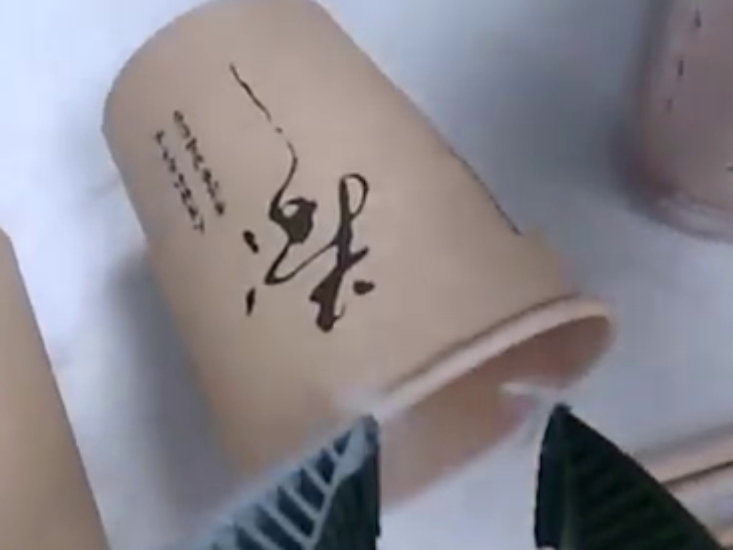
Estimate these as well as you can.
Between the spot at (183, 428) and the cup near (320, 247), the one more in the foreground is the cup near (320, 247).
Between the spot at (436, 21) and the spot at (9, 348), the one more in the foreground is the spot at (9, 348).
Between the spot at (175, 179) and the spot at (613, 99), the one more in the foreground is the spot at (175, 179).
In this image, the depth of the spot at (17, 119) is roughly 0.231 metres.
